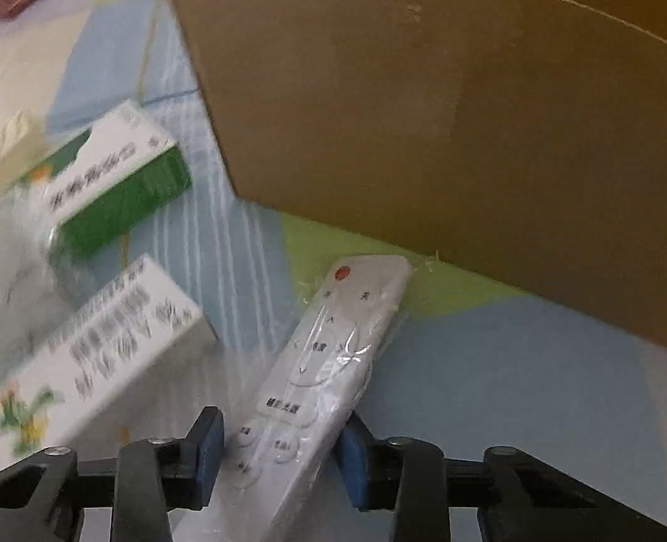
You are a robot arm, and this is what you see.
How far off is the point at (411,8) from whoever took this picture (cm)? Just the number.
11.4

Would you say the wrapped white remote seen at (325,371) sits under 30 centimeters away from the camera?
Yes.

distance from camera to the cardboard box seen at (471,156) (cm)? Just the number.
15.2

How far back from the lens is the point at (381,397) (cm)? Just the number.
17.2

What's the depth of the point at (190,222) in this frame (cm)? Just the number.
21.4

